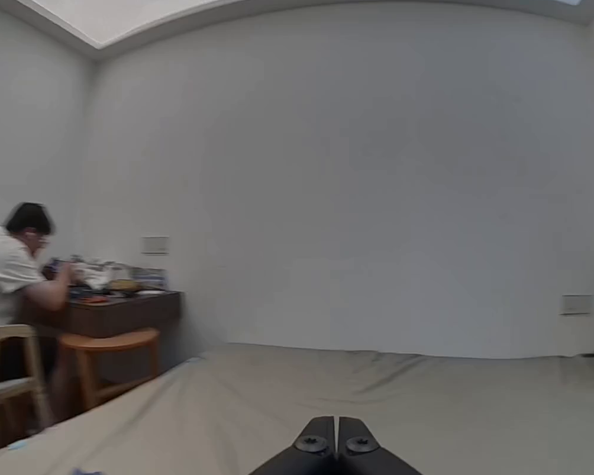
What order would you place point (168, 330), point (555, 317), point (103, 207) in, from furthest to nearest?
point (103, 207) > point (168, 330) > point (555, 317)

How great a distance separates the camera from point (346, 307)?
1.499 metres

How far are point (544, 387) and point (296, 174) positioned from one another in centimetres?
139.6

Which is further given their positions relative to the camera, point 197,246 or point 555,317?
point 197,246

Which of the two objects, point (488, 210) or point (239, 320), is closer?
point (488, 210)

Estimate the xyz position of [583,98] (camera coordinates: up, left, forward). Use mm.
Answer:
(775, -1426, 1218)

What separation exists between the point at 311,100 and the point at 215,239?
33.25 inches

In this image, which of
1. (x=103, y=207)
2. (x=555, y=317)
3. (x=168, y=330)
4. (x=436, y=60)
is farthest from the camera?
(x=103, y=207)

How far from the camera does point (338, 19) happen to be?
1.597 metres

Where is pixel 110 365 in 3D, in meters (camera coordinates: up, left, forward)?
(-0.484, 0.761, 1.161)

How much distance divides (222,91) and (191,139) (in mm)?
313

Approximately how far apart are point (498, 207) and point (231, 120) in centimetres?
138.9

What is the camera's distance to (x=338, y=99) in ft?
5.143

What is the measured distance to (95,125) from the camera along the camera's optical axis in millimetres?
2026

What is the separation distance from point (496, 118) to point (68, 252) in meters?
2.593

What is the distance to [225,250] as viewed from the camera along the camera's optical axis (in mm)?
1685

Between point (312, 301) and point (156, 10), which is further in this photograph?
point (156, 10)

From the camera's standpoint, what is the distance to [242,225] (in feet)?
5.461

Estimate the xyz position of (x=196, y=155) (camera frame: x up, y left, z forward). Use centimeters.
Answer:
(44.5, 55.0, 176.3)

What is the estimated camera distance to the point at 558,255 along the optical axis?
123.2 cm

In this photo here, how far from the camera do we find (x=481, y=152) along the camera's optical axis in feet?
4.492

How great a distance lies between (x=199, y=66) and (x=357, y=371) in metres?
1.833

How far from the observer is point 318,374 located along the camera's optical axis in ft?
3.898
